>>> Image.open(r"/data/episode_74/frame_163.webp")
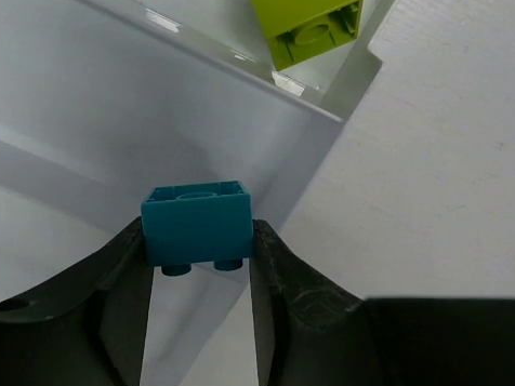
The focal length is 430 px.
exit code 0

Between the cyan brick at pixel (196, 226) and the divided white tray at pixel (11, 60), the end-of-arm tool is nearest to the cyan brick.
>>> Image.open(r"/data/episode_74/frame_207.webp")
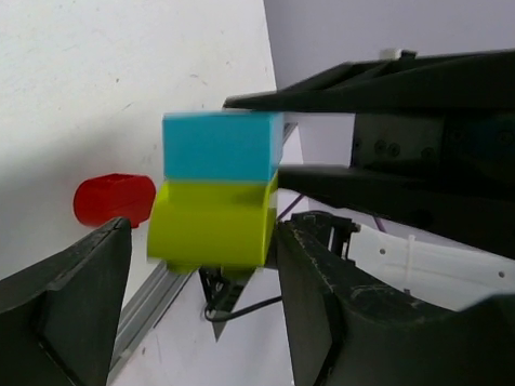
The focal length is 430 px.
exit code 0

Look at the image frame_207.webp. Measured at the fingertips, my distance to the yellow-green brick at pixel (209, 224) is 3 cm.
